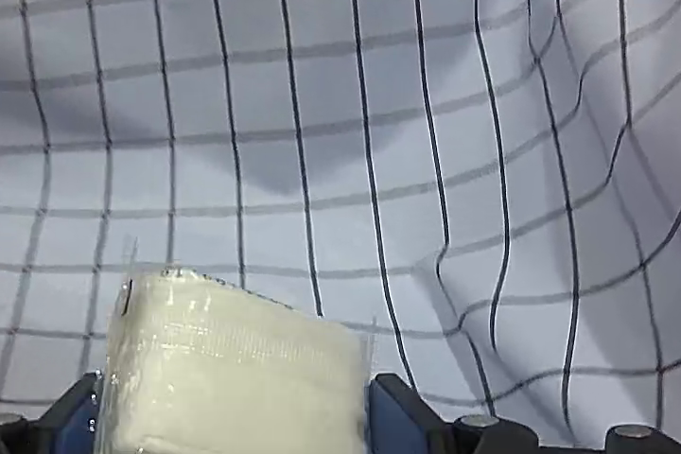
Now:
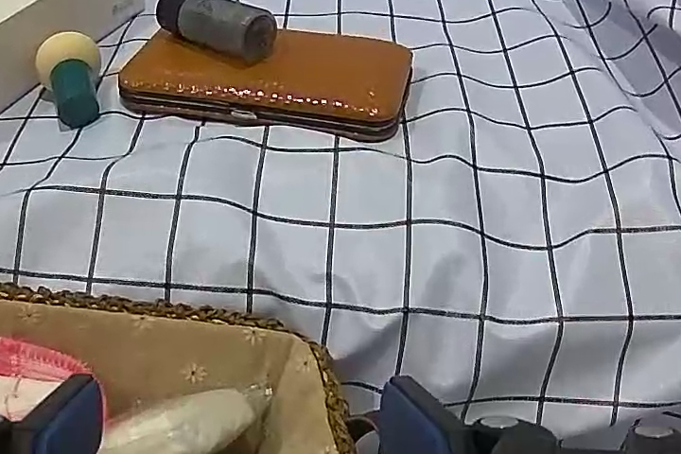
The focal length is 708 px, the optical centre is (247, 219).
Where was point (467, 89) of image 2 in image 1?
out of view
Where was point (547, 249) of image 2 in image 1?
out of view
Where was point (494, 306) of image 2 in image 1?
out of view
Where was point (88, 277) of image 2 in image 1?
out of view
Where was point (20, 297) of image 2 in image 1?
out of view
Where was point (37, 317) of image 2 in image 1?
out of view
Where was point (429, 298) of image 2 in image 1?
out of view
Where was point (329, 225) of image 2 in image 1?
out of view
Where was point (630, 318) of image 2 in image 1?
out of view
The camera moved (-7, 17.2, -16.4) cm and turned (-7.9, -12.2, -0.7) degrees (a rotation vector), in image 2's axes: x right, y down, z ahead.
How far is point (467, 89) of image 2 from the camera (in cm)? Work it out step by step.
In image 1: out of view, so can't triangulate
Estimated depth ≈ 37.5 cm
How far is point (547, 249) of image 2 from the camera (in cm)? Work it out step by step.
In image 1: out of view, so can't triangulate
Estimated depth ≈ 30.2 cm
